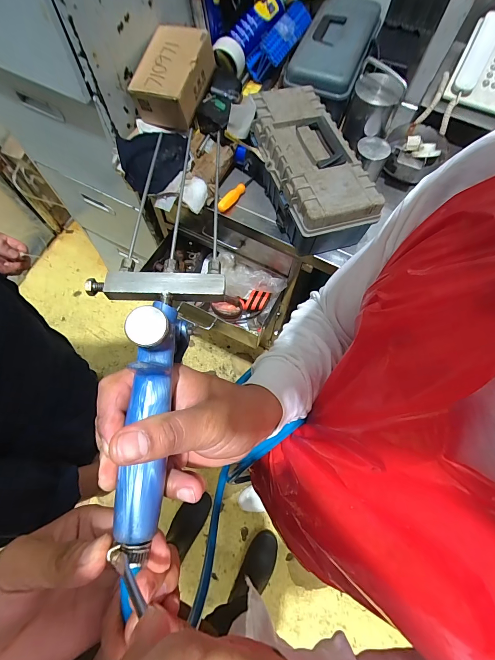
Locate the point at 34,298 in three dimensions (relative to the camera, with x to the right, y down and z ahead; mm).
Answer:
(-1054, -158, 1522)

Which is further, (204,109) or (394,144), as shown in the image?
(394,144)

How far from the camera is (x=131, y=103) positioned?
0.64 meters

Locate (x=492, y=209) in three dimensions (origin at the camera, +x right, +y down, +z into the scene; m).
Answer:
(0.140, -0.069, 0.176)

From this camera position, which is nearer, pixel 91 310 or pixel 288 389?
pixel 288 389

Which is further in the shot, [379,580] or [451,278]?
[379,580]

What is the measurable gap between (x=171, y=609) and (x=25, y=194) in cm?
173.3

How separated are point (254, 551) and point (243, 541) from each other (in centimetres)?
5.4

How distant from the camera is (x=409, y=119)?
0.83 metres

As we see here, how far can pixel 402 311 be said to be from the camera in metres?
0.21

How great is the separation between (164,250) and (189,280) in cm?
74.4

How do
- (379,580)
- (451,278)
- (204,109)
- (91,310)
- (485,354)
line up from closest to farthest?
(485,354) → (451,278) → (379,580) → (204,109) → (91,310)

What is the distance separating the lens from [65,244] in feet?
5.38

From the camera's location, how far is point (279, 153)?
1.870ft

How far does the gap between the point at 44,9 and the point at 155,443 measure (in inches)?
27.20

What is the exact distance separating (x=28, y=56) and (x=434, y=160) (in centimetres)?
87.6

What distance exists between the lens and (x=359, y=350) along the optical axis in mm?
248

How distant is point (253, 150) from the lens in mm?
638

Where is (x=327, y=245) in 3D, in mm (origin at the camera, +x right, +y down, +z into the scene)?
(162, -172, 625)

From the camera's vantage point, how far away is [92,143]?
744mm

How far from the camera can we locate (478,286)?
0.18 meters

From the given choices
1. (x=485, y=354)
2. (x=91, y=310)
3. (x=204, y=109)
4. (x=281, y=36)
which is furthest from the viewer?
(x=91, y=310)

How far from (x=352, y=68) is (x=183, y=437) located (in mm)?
872
